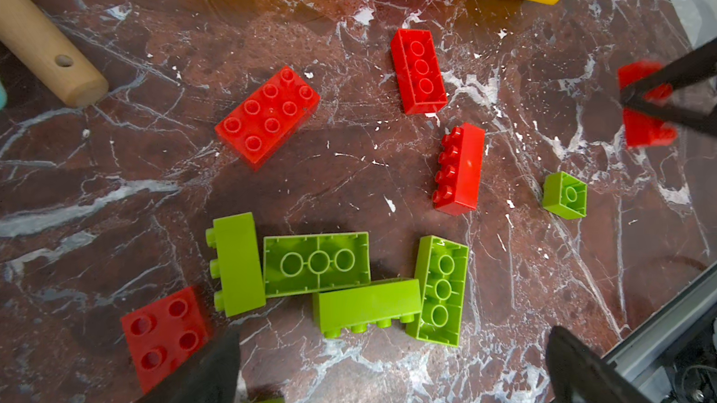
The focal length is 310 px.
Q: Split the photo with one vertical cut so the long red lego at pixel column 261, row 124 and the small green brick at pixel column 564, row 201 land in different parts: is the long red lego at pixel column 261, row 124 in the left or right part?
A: left
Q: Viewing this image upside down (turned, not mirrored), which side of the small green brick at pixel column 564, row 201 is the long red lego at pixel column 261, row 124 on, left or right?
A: right
